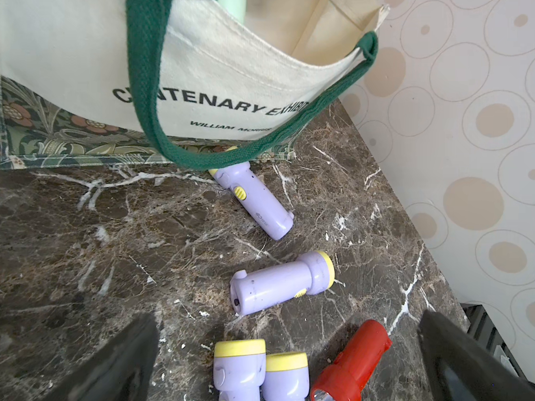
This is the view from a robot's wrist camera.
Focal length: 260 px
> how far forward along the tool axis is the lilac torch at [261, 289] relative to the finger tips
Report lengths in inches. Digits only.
5.0
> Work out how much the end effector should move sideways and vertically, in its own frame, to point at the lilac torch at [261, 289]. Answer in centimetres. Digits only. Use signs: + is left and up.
[+2.6, -12.4]
